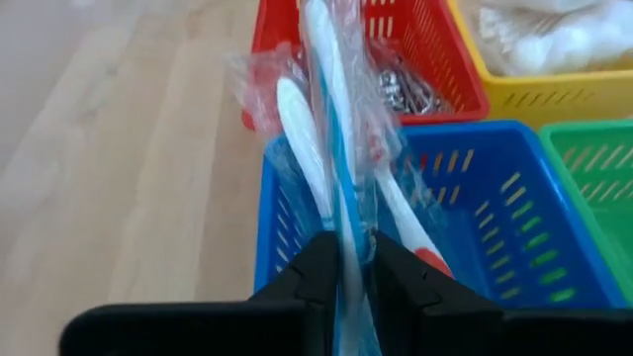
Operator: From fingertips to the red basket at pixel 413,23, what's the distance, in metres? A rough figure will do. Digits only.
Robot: 0.19
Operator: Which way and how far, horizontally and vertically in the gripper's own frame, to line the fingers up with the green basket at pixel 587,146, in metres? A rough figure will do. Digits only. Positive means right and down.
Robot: (0.11, -0.02)
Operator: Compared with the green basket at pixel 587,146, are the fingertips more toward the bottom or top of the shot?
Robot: bottom
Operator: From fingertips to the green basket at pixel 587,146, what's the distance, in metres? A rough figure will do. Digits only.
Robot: 0.12
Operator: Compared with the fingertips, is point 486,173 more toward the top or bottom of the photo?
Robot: top
